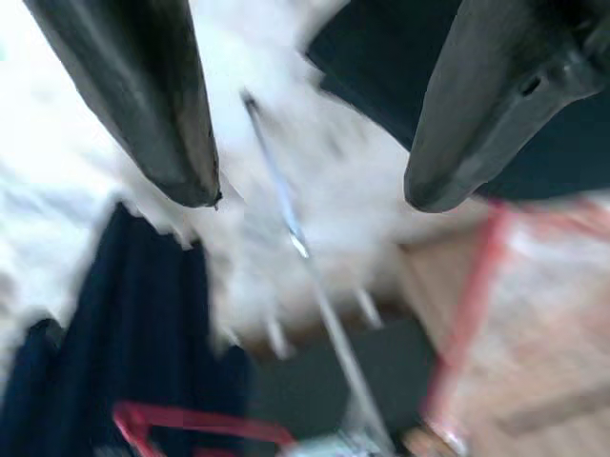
### What depth would a depth sensor at the camera report for the spot at column 581, row 417?
A) 544 mm B) 305 mm C) 171 mm D) 971 mm
D

### From where this photo was taken, how far away is the spot at column 237, row 41?
A) 1388 mm B) 471 mm C) 809 mm D) 275 mm
C

### Can you tell how far the spot at column 245, row 50 is from the camera?
A) 825 mm B) 1715 mm
A

